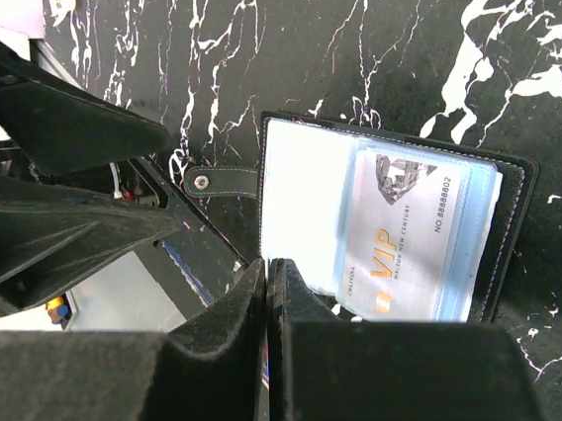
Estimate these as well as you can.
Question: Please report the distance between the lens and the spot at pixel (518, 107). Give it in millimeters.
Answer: About 149mm from the camera.

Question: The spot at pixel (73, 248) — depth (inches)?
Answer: It's about 7.0in away.

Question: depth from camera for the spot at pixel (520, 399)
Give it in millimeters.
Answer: I'd estimate 30mm.

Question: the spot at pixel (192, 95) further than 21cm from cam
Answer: Yes.

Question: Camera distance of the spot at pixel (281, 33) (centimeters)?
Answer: 23.2cm, roughly.

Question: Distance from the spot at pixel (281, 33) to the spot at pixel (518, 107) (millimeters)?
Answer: Around 140mm.

